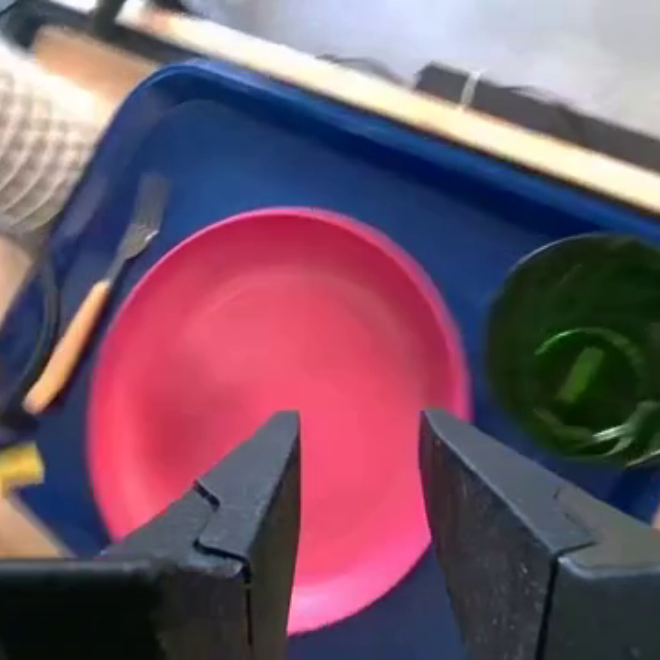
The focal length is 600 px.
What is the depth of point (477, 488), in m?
0.078
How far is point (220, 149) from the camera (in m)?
0.452
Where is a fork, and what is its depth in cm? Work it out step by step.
Position in the image: (142, 230)
Edges: (39, 413), (164, 178)
Apparent size = sqrt((164 - 39)^2 + (413 - 178)^2) = 266 px
Real size ≈ 20.6 cm
Distance = focal length * real size / apparent size = 600 * 20.6 / 266 = 46.5 cm
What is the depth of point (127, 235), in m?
0.468
